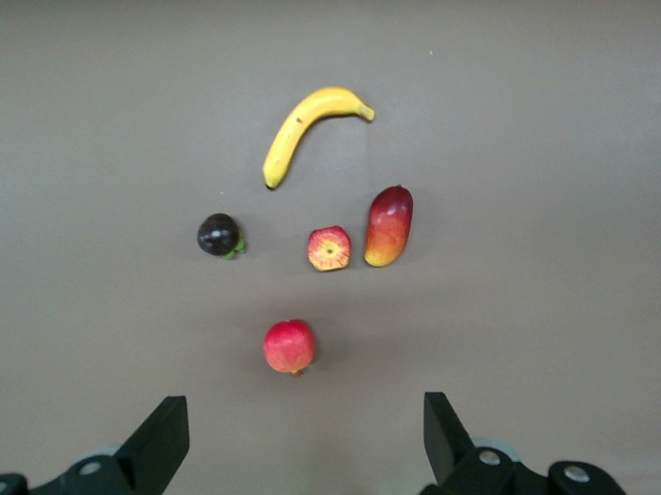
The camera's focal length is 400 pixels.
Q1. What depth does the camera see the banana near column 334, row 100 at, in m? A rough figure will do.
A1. approx. 0.56 m

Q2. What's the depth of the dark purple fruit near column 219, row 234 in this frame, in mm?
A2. approx. 568 mm

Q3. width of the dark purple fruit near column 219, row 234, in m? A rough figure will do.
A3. approx. 0.06 m

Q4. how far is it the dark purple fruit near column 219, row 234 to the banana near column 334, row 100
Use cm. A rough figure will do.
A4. approx. 25 cm

